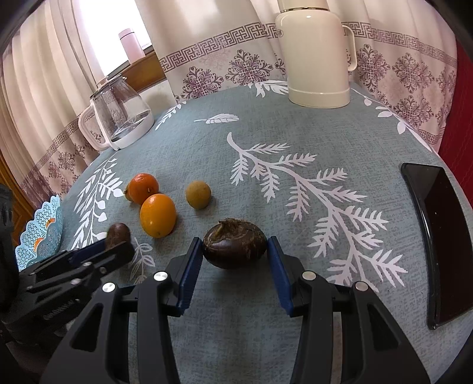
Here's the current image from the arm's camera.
> Give me the range from the camera to the dark brown fruit at pixel <235, 243>.
Options: 349 mm | 59 mm | 193 mm | 106 mm
106 mm
> Is the small tan fruit at pixel <197, 191> small enough across to fit a 60 mm opening?
Options: Yes | No
Yes
> In this image, is the dark brown fruit at pixel <235, 243> narrower than 53 mm?
Options: No | Yes
Yes
